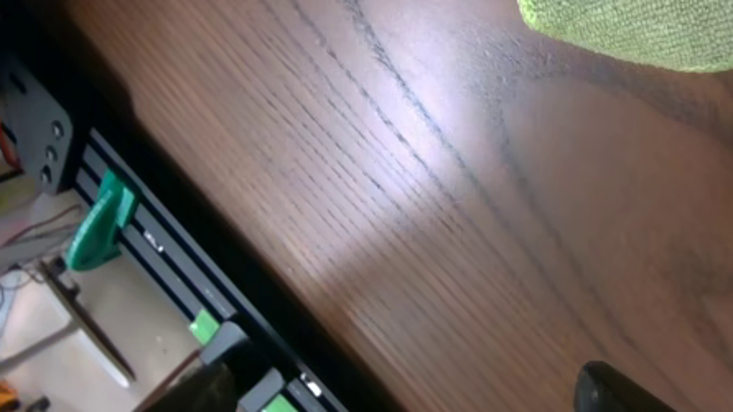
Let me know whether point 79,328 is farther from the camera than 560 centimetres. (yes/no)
no
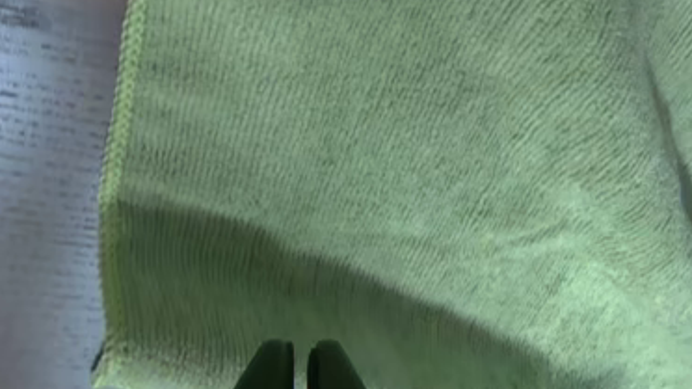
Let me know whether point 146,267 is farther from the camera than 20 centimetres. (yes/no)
no
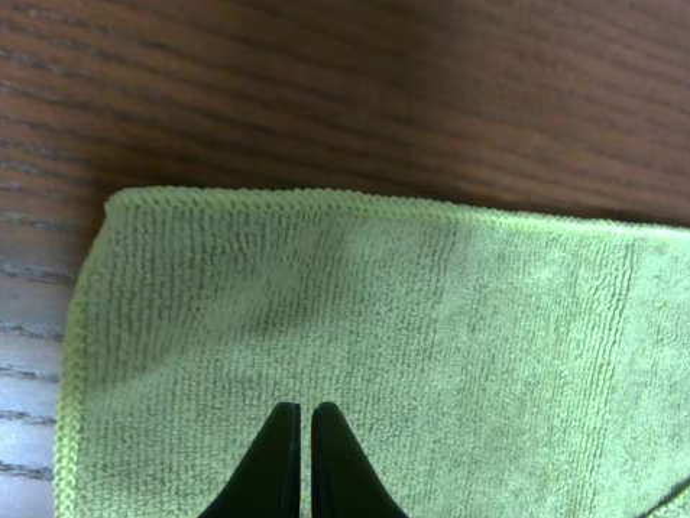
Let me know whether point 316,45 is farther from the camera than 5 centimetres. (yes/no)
yes
